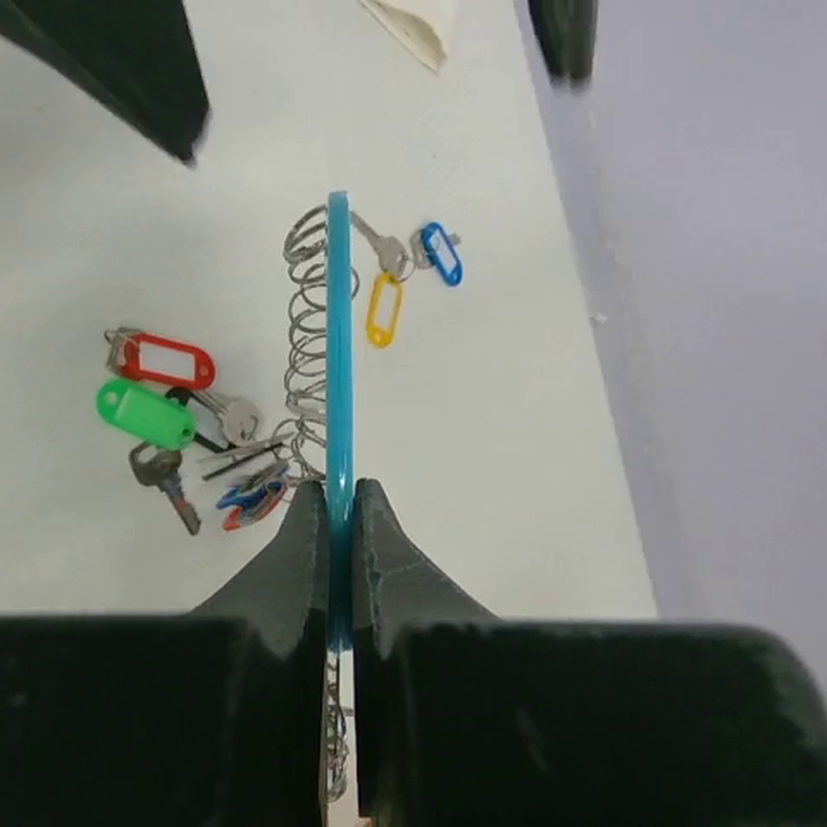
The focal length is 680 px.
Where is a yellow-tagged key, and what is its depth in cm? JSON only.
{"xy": [385, 288], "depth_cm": 42.6}
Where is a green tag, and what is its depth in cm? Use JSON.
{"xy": [140, 412], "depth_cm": 30.9}
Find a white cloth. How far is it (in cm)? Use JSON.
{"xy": [419, 24], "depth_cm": 44.5}
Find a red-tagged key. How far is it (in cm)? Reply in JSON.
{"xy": [152, 357], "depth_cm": 31.4}
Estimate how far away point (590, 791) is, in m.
0.030
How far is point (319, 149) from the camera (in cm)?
39.7
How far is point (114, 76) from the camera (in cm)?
10.7
